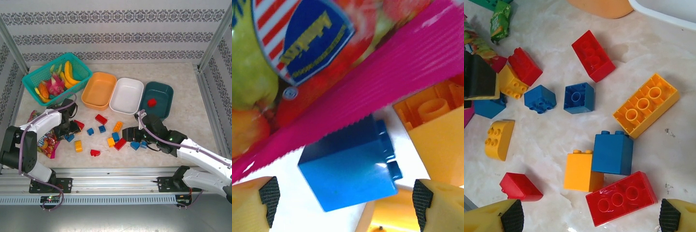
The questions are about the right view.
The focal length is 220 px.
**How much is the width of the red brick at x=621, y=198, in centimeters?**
3.0 cm

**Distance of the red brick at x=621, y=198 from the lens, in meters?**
0.207 m

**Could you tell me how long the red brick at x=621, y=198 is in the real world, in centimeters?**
6.5 cm

